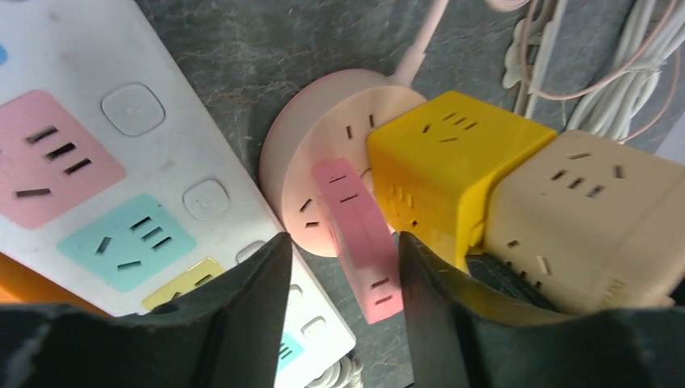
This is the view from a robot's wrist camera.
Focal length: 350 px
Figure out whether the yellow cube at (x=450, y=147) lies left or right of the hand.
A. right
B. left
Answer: A
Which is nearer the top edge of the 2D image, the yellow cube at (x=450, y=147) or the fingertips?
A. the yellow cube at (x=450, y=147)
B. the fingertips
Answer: A
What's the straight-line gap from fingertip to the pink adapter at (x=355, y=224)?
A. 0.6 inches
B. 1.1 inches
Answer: A
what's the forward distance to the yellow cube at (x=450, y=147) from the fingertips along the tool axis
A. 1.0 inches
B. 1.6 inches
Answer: A
